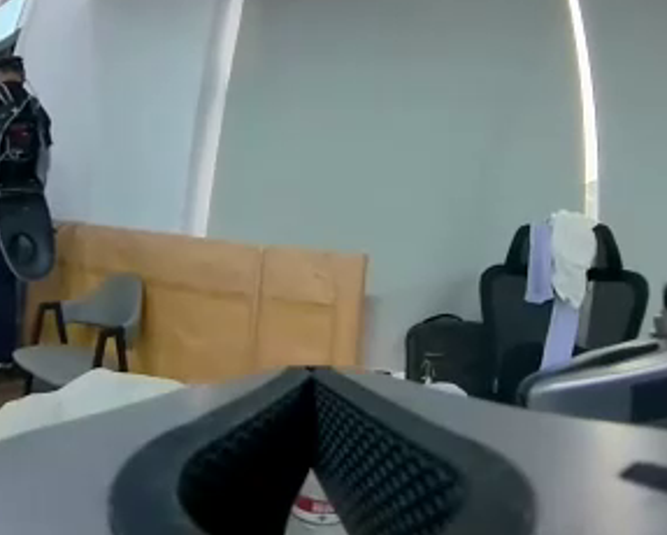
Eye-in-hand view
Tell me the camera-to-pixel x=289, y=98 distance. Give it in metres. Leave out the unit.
1.54

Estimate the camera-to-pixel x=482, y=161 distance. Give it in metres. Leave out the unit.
1.35

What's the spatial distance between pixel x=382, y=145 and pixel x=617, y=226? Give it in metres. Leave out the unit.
1.04

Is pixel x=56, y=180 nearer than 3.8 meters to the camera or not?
Yes.

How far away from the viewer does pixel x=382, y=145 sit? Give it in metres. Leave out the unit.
1.45

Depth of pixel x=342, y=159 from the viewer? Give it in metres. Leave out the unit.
1.50

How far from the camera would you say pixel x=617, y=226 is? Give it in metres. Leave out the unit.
1.23

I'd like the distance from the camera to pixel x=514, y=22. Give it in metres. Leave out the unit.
1.25

